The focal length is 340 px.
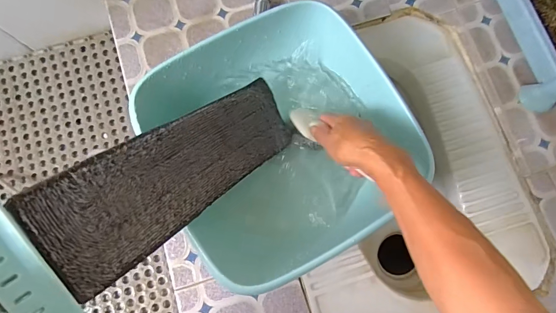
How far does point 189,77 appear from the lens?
0.486m

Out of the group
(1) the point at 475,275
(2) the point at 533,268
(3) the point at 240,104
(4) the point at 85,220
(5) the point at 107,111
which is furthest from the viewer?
(5) the point at 107,111

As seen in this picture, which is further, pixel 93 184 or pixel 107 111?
pixel 107 111

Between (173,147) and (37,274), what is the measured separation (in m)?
0.168

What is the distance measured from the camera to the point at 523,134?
0.544 meters

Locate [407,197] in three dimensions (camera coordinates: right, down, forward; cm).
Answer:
(12.5, 3.9, 32.9)

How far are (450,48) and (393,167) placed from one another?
0.361 meters

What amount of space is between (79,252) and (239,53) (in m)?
0.333

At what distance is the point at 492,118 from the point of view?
0.553 m

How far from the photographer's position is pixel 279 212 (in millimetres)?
501

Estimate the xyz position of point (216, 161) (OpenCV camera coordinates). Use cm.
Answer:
(-7.5, 0.6, 42.2)

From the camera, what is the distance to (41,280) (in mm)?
277

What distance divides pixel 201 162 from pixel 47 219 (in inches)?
6.38

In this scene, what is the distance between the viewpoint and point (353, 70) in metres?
0.504

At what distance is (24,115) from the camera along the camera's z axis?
657 millimetres

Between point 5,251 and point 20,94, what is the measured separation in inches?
20.56

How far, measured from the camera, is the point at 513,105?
0.554 metres

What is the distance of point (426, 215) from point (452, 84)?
34.5 centimetres

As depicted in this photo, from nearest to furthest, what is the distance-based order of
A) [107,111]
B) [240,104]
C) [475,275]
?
[475,275], [240,104], [107,111]

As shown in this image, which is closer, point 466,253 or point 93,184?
point 466,253

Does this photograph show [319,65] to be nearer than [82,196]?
No

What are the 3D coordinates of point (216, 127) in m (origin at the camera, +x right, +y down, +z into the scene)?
(-0.077, -0.036, 0.432)

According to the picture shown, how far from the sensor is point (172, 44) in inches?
23.04
